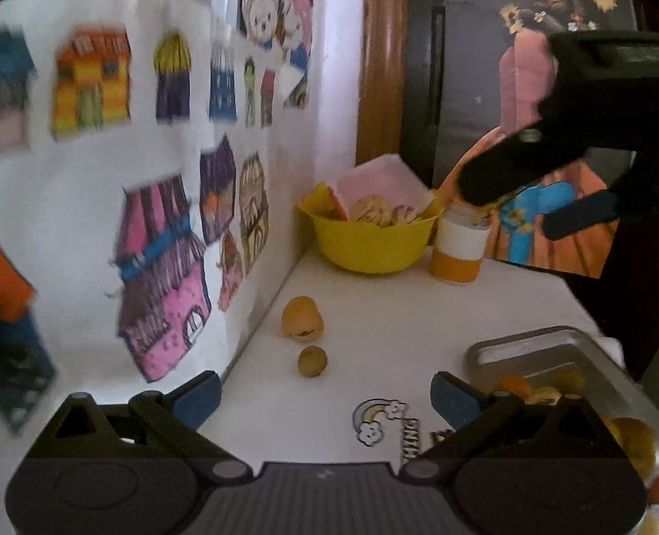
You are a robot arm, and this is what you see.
The z-distance from the camera to the metal tray at pixel (540, 348) is 0.325m.
Measured from the camera, point (52, 216) is 0.089m away.
Comparing the yellow bowl at pixel (371, 244) and point (248, 224), the smaller distance from the camera belongs to point (248, 224).
The table at pixel (411, 323) lies at roughly 0.374m from the camera.
